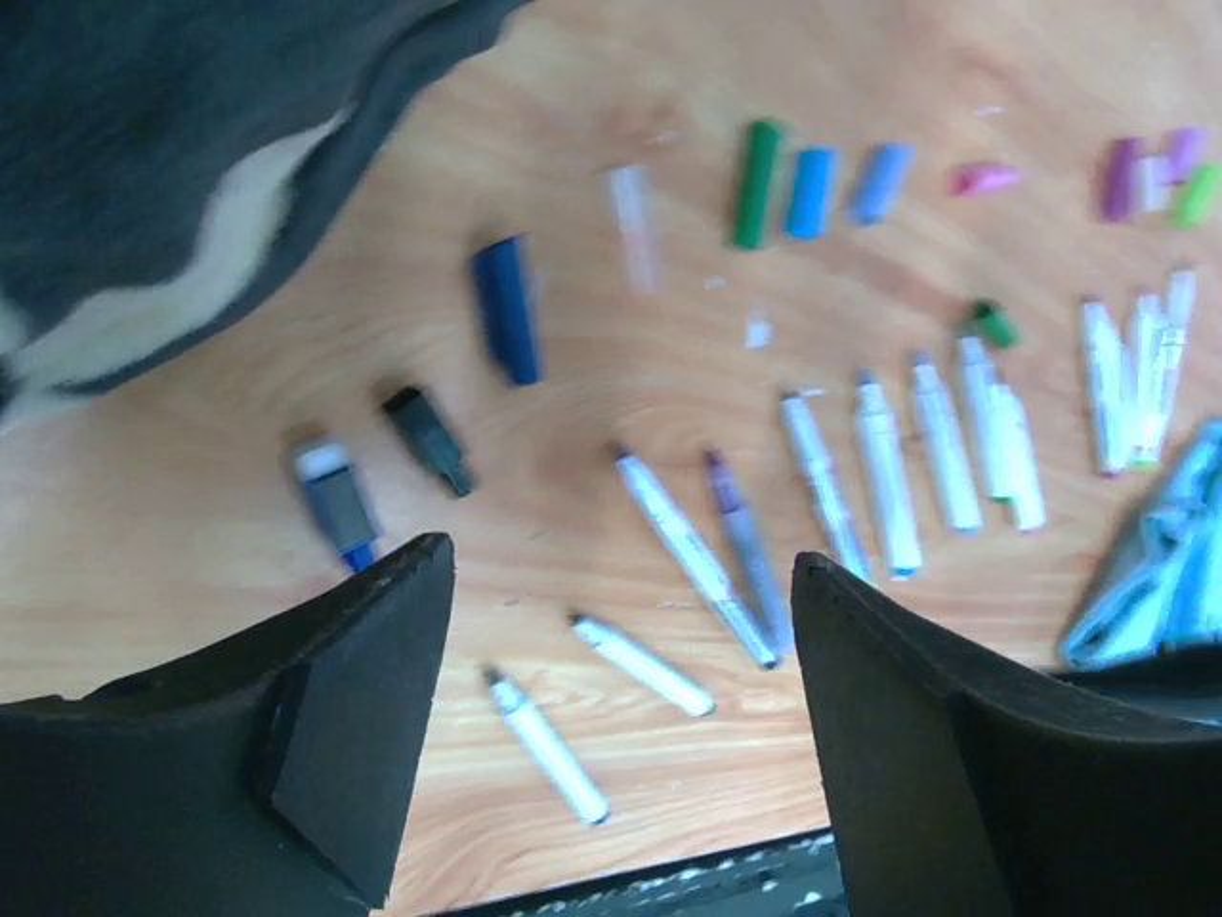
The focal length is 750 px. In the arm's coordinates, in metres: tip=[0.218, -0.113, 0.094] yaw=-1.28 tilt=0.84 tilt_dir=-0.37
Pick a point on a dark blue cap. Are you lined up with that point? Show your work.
Dark blue cap: pixel (506, 306)
Where the gripper would land if lowered straight down: (466, 472)
Offset right in the image ≈ 0.014 m
Offset up in the image ≈ 0.047 m
Image right, in the arm's axes = (cos(yaw), sin(yaw)) = (cos(-1.28), sin(-1.28)) = (0.287, -0.958)
Image up, in the arm's axes = (-sin(yaw), cos(yaw)) = (0.958, 0.287)
Move = offset right · image right + offset up · image up = 0.014 · (0.287, -0.958) + 0.047 · (0.958, 0.287) = (0.049, 0.000) m
Target = tip + move = (0.218, -0.113) + (0.049, 0.000) = (0.267, -0.113) m
Distance to move = √(0.049² + 0.000²) = 0.049 m
Lined up (within 0.02 m)? 0.049 ≥ 0.02, so no
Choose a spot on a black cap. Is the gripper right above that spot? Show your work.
Black cap: pixel (426, 436)
Where the gripper would land if lowered straight down: (466, 472)
Offset right in the image ≈ -0.012 m
Offset up in the image ≈ 0.012 m
Image right, in the arm's axes = (cos(yaw), sin(yaw)) = (cos(-1.28), sin(-1.28)) = (0.287, -0.958)
Image up, in the arm's axes = (-sin(yaw), cos(yaw)) = (0.958, 0.287)
Move = offset right · image right + offset up · image up = -0.012 · (0.287, -0.958) + 0.012 · (0.958, 0.287) = (0.008, 0.015) m
Target = tip + move = (0.218, -0.113) + (0.008, 0.015) = (0.226, -0.098) m
Distance to move = √(0.008² + 0.015²) = 0.017 m
Lined up (within 0.02 m)? 0.017 < 0.02, so yes
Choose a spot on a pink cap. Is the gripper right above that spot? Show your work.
Pink cap: pixel (986, 178)
Where the gripper would land if lowered straight down: (466, 472)
Offset right in the image ≈ 0.244 m
Offset up in the image ≈ 0.100 m
Image right, in the arm's axes = (cos(yaw), sin(yaw)) = (cos(-1.28), sin(-1.28)) = (0.287, -0.958)
Image up, in the arm's axes = (-sin(yaw), cos(yaw)) = (0.958, 0.287)
Move = offset right · image right + offset up · image up = 0.244 · (0.287, -0.958) + 0.100 · (0.958, 0.287) = (0.166, -0.205) m
Target = tip + move = (0.218, -0.113) + (0.166, -0.205) = (0.384, -0.318) m
Distance to move = √(0.166² + (-0.205)²) = 0.264 m
Lined up (within 0.02 m)? 0.264 ≥ 0.02, so no
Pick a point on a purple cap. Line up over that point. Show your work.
Purple cap: pixel (1123, 176)
Where the gripper would land if lowered straight down: (466, 472)
Offset right in the image ≈ 0.371 m
Offset up in the image ≈ 0.113 m
Image right, in the arm's axes = (cos(yaw), sin(yaw)) = (cos(-1.28), sin(-1.28)) = (0.287, -0.958)
Image up, in the arm's axes = (-sin(yaw), cos(yaw)) = (0.958, 0.287)
Move = offset right · image right + offset up · image up = 0.371 · (0.287, -0.958) + 0.113 · (0.958, 0.287) = (0.215, -0.323) m
Target = tip + move = (0.218, -0.113) + (0.215, -0.323) = (0.433, -0.436) m
Distance to move = √(0.215² + (-0.323)²) = 0.388 m
Already lined up (within 0.02 m)? 0.388 ≥ 0.02, so no
